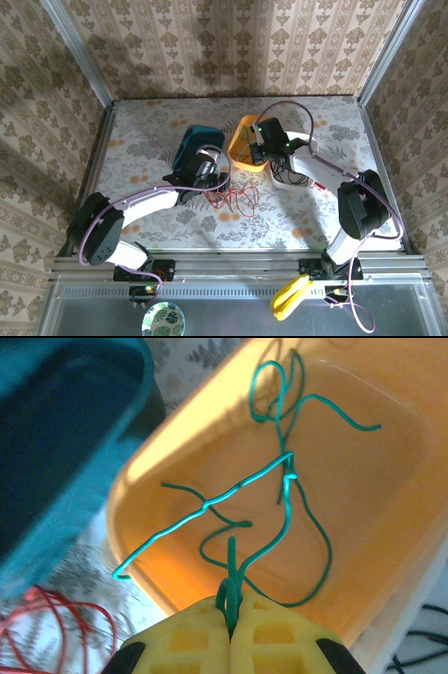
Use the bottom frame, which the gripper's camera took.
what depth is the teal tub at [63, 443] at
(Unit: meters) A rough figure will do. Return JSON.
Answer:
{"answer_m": 0.26}
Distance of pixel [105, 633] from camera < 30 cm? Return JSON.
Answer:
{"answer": true}
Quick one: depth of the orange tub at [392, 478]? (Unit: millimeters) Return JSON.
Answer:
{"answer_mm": 210}
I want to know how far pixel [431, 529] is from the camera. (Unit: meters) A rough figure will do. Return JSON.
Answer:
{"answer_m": 0.14}
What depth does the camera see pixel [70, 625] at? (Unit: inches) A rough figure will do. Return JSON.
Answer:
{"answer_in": 9}
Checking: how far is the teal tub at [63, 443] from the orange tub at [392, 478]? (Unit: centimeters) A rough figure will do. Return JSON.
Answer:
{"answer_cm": 29}
